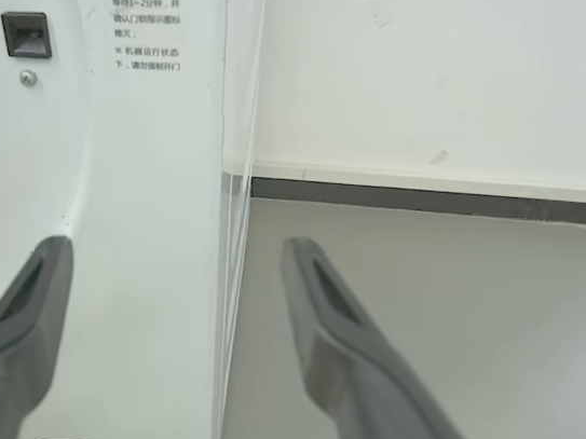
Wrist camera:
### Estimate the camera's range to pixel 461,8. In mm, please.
Maybe 799mm.

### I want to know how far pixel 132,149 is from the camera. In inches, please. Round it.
Roughly 10in from the viewpoint.

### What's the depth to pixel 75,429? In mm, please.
I'd estimate 419mm.

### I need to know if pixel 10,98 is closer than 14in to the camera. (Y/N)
Y

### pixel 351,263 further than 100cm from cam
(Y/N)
N

